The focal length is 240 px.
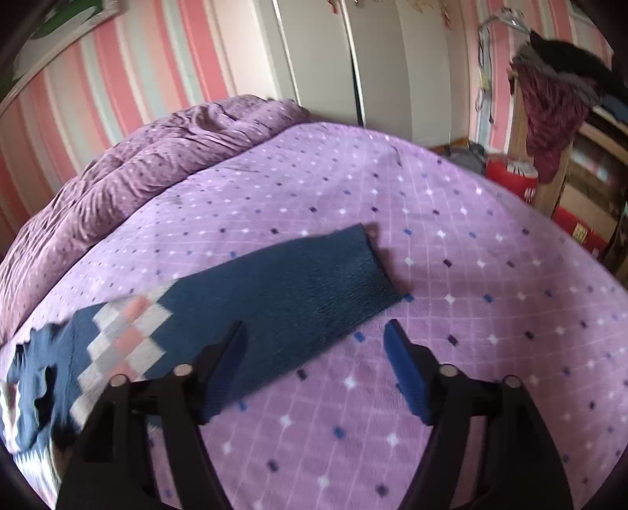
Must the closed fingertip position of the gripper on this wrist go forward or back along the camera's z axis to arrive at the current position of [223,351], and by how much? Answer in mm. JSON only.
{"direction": "back", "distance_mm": 47}

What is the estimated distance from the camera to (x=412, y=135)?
1.22 meters

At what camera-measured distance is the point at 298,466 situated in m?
0.11

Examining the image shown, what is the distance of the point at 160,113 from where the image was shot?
3.243 feet

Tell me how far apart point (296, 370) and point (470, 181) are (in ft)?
0.97

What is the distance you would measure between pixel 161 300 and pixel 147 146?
577 millimetres

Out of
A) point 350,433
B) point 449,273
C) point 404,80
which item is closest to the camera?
point 350,433

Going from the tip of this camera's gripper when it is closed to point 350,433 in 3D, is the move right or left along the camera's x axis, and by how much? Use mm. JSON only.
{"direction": "right", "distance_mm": 21}

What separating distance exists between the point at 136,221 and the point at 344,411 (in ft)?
1.76

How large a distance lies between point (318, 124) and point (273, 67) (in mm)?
424

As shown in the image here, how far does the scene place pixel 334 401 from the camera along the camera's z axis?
139 millimetres

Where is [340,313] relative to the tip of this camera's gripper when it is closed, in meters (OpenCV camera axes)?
(0.018, 0.006, 0.052)

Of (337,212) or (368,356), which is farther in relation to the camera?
(337,212)

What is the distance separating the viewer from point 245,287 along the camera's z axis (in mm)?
213

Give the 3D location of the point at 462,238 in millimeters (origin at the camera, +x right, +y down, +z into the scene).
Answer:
(146, -20, 206)

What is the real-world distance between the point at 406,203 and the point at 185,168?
19.39 inches

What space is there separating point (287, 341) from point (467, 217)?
0.719 ft

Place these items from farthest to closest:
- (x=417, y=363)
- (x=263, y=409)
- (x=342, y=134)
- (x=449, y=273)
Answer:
(x=342, y=134)
(x=449, y=273)
(x=263, y=409)
(x=417, y=363)

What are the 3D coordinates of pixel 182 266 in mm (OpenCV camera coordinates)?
(-161, 11, 264)

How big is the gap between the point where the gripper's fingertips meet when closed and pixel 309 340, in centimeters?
4.9

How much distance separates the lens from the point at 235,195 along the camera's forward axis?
0.36 metres

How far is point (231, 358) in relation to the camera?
87mm

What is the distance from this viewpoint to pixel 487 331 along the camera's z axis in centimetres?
14.2

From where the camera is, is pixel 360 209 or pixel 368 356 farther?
pixel 360 209

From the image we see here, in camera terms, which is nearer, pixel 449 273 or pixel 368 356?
pixel 368 356

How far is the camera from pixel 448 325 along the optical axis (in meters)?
0.16

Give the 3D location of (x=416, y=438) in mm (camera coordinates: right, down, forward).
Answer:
(62, 111, 108)
